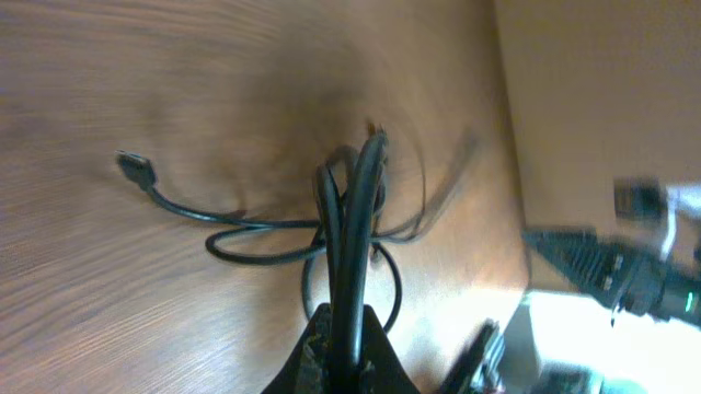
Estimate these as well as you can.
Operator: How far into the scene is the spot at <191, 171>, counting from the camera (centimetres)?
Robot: Somewhere near 25.3 centimetres.
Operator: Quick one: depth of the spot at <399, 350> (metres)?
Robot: Looks like 0.440 metres.
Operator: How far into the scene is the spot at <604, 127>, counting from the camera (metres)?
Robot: Around 0.810 metres.
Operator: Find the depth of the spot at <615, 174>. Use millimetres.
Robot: Estimated at 819 millimetres.
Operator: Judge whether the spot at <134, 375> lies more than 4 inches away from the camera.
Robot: Yes
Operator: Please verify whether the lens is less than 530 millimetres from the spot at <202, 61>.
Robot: Yes
